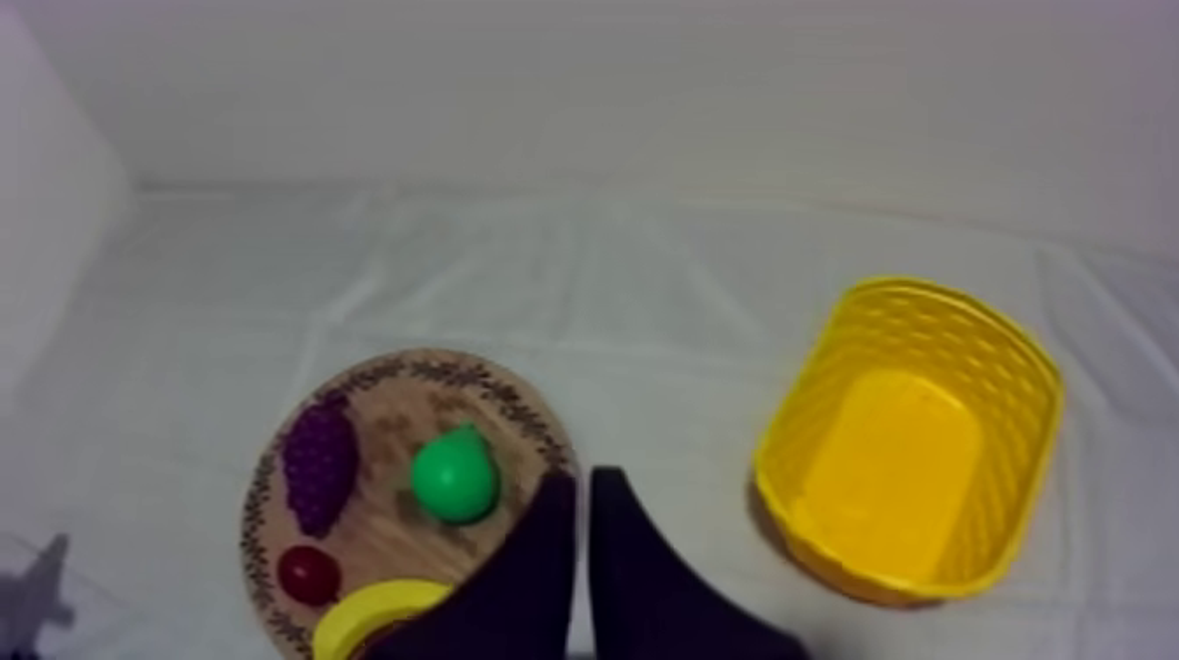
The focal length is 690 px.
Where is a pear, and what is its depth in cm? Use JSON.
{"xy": [453, 476], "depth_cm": 47.7}
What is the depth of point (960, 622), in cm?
41.2
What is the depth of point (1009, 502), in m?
0.399
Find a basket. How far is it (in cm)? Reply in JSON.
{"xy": [913, 286], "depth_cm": 44.8}
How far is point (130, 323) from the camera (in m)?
0.687
